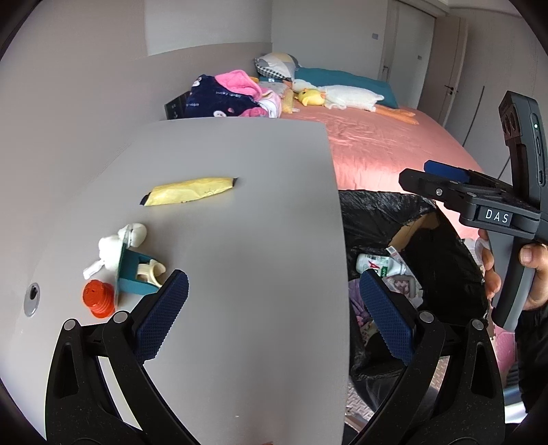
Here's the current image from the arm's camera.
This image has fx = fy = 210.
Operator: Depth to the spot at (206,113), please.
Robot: about 60.7 cm
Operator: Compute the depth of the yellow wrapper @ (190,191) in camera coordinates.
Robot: about 28.3 cm
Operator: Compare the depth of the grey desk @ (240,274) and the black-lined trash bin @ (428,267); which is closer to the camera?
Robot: the grey desk
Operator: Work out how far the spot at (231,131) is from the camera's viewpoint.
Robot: about 44.9 cm
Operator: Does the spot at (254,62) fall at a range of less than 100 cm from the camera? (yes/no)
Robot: no
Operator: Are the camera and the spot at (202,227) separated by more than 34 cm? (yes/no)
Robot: no
